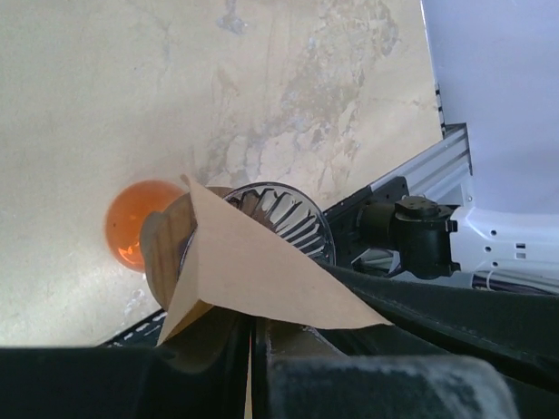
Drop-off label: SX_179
From the camera, how far is the surface at (538,151)? ~24 inches.
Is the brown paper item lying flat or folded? Folded
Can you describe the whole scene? A folded piece of brown paper is in front of the camera, above a round, ribbed, see-through item on a pale, worn table. A shiny orange object sits to the left, and black and silver mechanical parts are on the right. Dark gripper parts fill the bottom of the view.
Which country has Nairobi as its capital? Kenya
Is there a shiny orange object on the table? Yes, there is.
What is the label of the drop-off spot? SX_179
the depth at the surface at (436,191)? ~26 inches.
